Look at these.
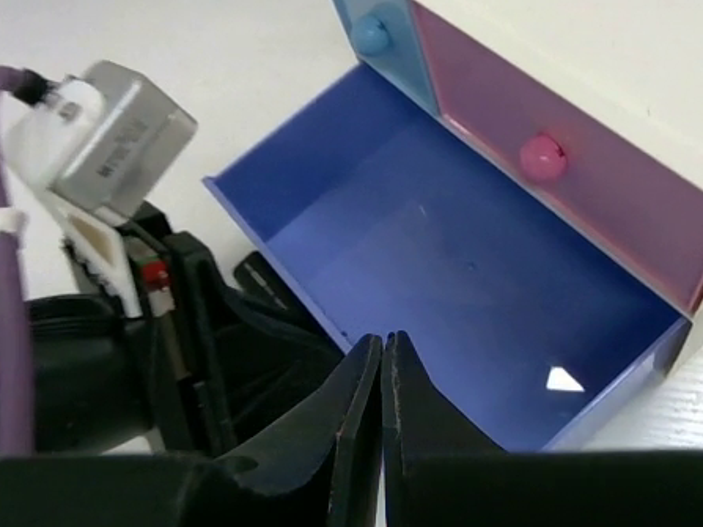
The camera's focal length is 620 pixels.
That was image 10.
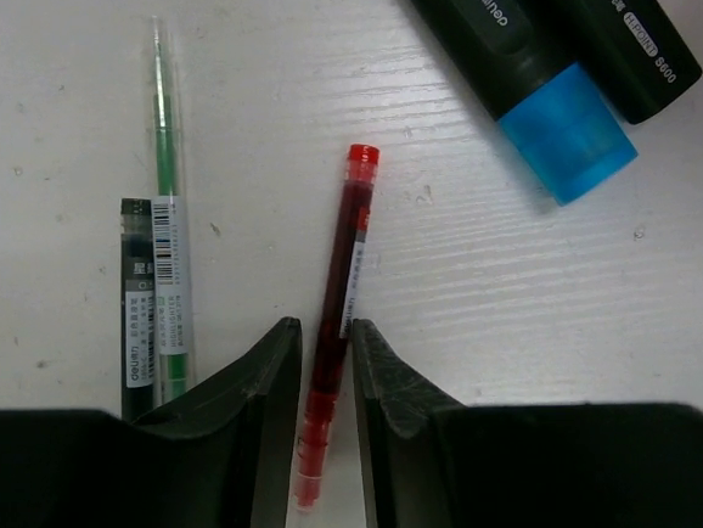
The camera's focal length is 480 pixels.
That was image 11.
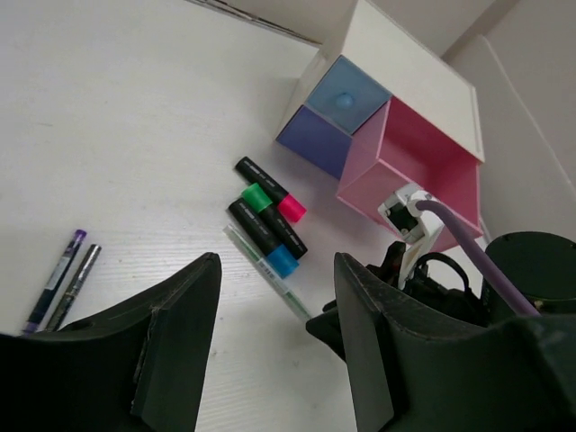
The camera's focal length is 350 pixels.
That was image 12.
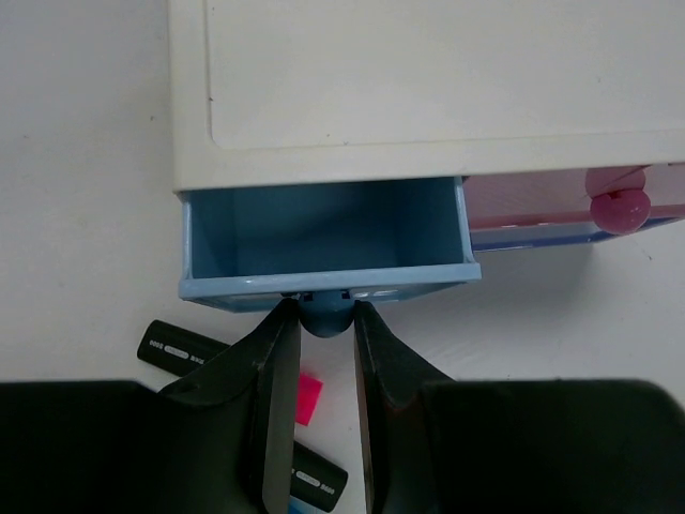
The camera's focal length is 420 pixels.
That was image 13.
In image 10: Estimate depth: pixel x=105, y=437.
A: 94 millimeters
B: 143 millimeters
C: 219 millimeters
C: 219 millimeters
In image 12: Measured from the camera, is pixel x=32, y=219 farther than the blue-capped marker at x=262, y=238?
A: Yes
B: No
B: No
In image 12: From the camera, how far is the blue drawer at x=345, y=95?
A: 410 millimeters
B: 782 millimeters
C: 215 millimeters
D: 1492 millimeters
A: 410 millimeters
